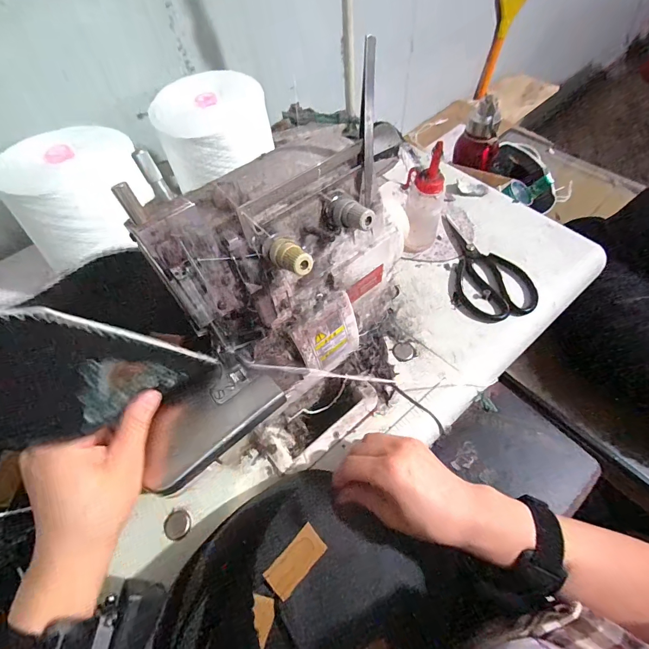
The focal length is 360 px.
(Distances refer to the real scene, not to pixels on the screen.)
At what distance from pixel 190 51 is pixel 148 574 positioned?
72.4 cm

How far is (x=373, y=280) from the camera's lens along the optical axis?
0.420 meters

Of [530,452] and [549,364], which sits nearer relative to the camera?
[530,452]

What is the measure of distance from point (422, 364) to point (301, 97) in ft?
1.933

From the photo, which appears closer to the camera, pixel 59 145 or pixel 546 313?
pixel 59 145

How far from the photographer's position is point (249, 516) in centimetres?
33.2

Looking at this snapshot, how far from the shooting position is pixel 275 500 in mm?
346

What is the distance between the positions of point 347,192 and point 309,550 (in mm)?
319

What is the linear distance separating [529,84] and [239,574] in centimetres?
143.0

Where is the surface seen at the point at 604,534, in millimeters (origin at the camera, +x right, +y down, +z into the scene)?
(234, 176, 304)

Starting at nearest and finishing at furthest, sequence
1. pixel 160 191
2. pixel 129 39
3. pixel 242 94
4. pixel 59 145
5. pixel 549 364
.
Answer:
1. pixel 160 191
2. pixel 59 145
3. pixel 242 94
4. pixel 129 39
5. pixel 549 364

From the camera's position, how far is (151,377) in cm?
28.5

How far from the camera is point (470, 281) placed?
0.490 meters

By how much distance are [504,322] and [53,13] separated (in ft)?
2.341

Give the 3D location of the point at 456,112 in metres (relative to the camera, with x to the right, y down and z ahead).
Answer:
(0.414, -0.665, 1.139)

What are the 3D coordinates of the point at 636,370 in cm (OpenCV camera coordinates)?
(52.0, 7.7, 60.6)

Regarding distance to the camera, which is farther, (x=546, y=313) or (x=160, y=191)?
(x=546, y=313)

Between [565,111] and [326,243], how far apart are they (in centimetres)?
204.0

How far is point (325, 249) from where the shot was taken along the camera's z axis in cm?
33.5

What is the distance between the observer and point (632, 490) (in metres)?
0.609

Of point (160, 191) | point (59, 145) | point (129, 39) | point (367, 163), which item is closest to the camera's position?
point (160, 191)

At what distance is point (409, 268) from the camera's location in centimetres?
51.3

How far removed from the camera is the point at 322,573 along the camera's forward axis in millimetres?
324
